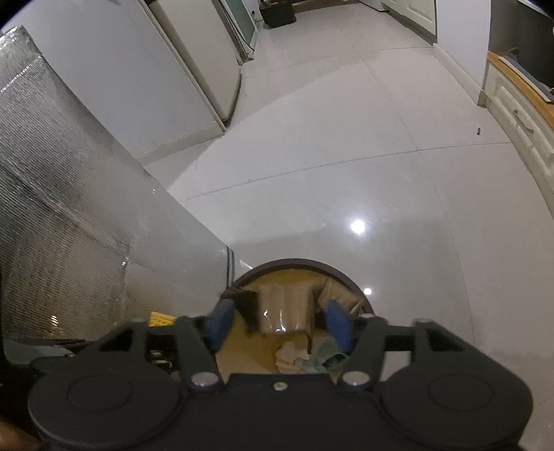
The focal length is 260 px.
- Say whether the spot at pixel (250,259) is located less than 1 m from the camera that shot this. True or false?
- true
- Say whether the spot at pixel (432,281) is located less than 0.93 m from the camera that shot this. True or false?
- true
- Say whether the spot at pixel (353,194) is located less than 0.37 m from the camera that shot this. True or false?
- false
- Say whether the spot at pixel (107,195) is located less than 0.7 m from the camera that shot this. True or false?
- true
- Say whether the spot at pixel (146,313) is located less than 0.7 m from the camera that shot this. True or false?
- true
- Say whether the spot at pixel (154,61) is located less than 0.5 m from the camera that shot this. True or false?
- false
